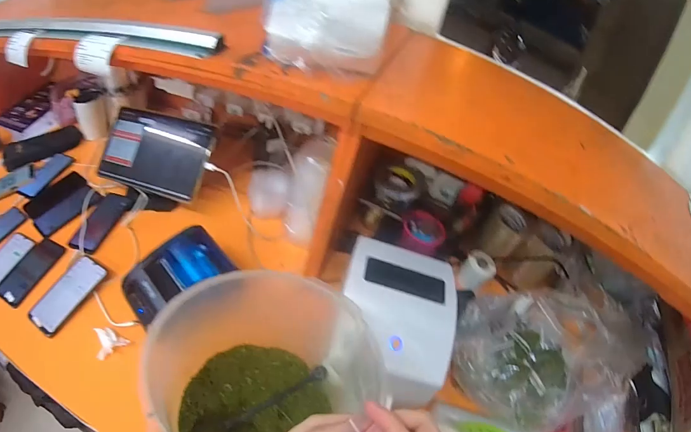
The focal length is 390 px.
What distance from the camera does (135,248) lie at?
0.679 m

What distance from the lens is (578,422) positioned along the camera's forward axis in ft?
2.121

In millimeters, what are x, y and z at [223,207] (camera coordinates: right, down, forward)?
(-257, -21, 801)

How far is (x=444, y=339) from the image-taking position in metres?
0.522

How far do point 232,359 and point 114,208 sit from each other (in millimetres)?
472

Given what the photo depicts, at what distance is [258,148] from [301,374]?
1.834ft

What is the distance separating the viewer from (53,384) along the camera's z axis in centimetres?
48.0

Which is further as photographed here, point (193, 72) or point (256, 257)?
point (256, 257)

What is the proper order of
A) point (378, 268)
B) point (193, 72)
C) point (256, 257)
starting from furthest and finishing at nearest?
point (256, 257) > point (378, 268) > point (193, 72)

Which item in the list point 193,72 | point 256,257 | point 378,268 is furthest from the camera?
point 256,257

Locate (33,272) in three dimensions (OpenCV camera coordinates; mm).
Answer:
(-606, 86, 580)

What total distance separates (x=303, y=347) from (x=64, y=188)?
69.8cm

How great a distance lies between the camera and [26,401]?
37.49 inches

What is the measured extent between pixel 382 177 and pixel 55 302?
28.87 inches

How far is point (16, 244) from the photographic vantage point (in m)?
0.608

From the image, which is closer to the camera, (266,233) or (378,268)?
(378,268)

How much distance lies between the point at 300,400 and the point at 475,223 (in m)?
0.568

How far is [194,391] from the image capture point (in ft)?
1.556

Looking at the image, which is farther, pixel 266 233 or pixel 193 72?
pixel 266 233

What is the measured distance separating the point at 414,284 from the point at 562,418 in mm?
394

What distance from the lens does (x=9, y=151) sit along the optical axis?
2.591 feet

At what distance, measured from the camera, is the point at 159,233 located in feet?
2.349

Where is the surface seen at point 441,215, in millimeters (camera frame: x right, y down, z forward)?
(217, -6, 864)
